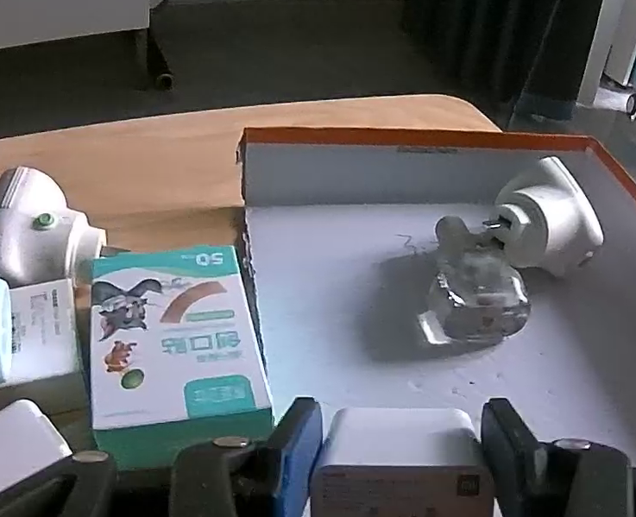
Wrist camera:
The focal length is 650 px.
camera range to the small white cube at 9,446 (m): 0.20
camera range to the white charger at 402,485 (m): 0.11
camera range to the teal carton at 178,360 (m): 0.24
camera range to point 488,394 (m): 0.27
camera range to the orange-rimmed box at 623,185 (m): 0.35
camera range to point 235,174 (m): 0.39
